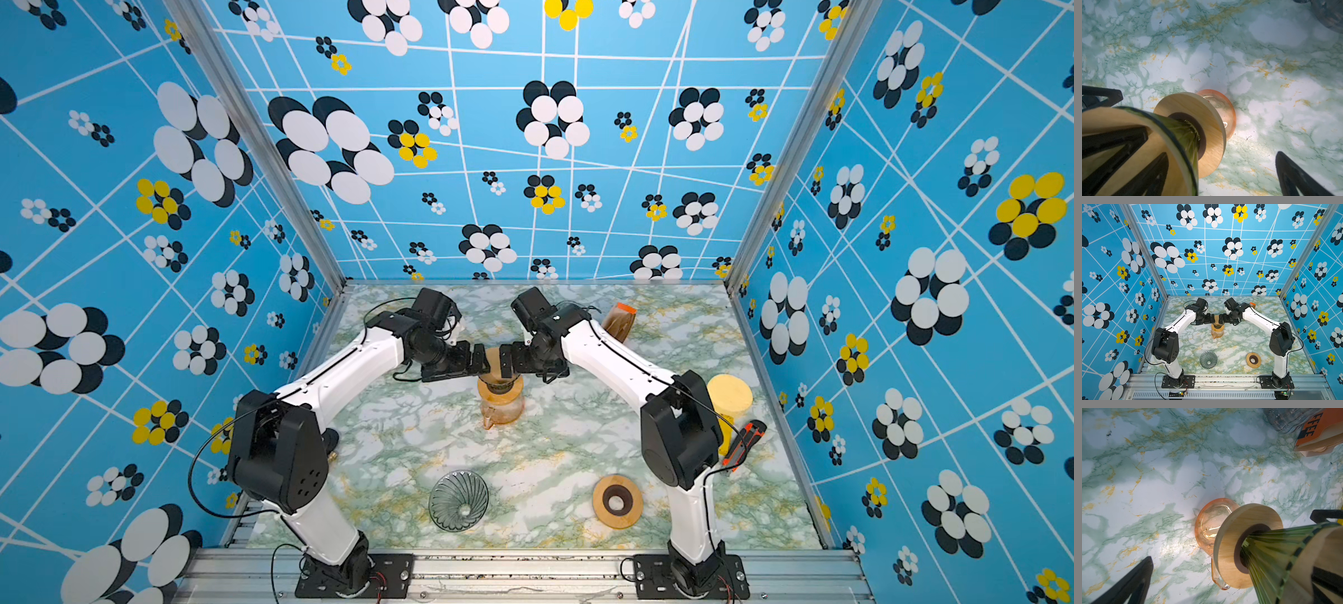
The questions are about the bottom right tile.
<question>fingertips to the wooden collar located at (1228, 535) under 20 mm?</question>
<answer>No.</answer>
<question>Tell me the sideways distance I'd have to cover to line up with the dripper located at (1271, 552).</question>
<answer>51 mm right.</answer>
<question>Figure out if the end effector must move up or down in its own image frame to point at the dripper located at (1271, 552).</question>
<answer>Up.</answer>
